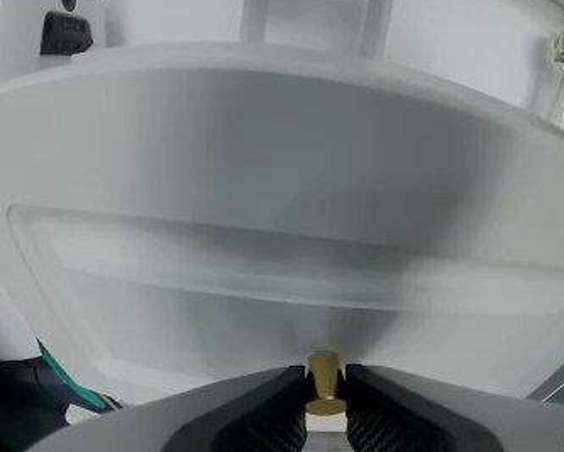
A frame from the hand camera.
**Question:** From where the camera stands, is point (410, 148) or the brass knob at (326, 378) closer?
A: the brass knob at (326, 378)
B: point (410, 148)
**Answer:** B

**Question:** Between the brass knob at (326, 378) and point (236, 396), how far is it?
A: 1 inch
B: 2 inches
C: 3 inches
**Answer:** B

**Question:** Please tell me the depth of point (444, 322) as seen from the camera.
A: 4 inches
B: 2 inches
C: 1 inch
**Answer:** A

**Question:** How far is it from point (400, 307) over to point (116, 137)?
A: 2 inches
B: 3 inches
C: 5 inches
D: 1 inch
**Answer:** C

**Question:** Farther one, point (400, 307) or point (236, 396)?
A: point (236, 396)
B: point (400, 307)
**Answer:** B

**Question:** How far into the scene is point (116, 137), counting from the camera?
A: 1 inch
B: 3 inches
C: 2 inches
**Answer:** B

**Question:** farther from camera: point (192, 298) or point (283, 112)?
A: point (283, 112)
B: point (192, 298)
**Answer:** B

